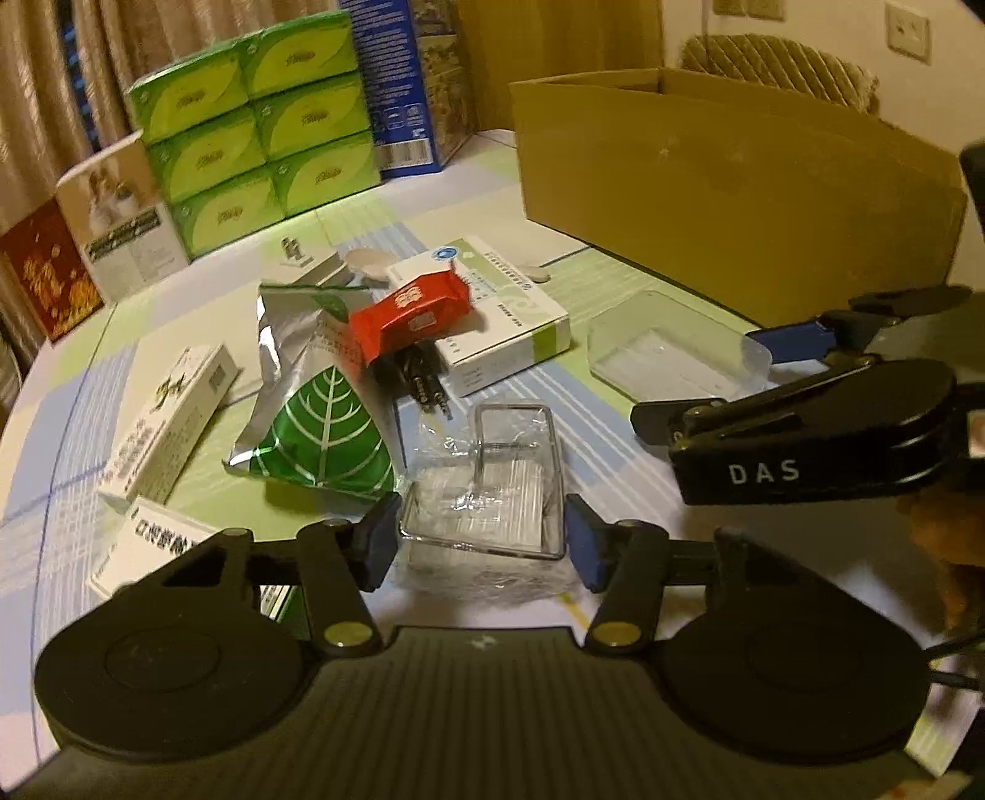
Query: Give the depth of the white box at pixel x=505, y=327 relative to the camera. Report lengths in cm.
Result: 24.3 cm
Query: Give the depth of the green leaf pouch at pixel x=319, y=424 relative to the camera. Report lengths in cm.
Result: 19.5 cm
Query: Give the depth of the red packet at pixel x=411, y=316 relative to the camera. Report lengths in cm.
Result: 22.9 cm
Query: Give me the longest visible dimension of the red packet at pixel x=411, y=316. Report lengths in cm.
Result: 6.6 cm
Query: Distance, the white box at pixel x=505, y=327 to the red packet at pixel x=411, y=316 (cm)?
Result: 5.0 cm
